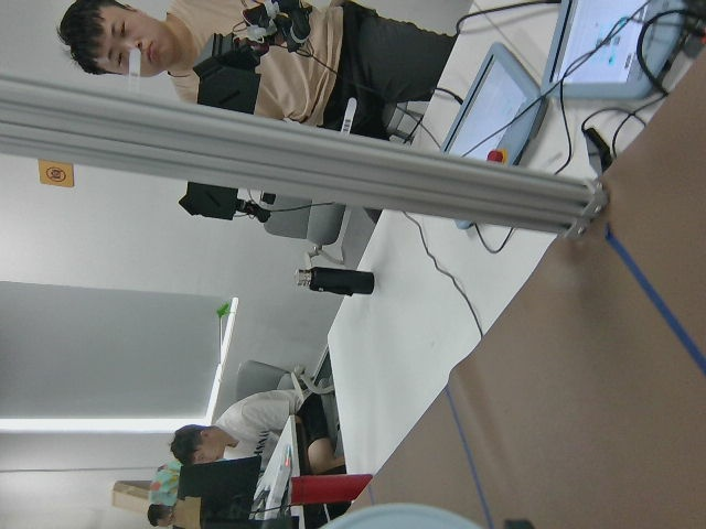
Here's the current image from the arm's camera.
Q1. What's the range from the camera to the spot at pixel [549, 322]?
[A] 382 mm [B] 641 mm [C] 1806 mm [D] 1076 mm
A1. B

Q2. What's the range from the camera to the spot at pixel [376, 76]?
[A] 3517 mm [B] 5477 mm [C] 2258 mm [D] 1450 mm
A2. D

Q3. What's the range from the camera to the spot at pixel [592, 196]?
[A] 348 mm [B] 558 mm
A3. B

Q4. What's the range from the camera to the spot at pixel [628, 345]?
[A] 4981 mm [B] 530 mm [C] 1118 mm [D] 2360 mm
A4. B

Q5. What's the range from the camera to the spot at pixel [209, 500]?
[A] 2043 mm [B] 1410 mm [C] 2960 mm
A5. A

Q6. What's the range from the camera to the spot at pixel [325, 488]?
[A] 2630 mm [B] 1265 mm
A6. B

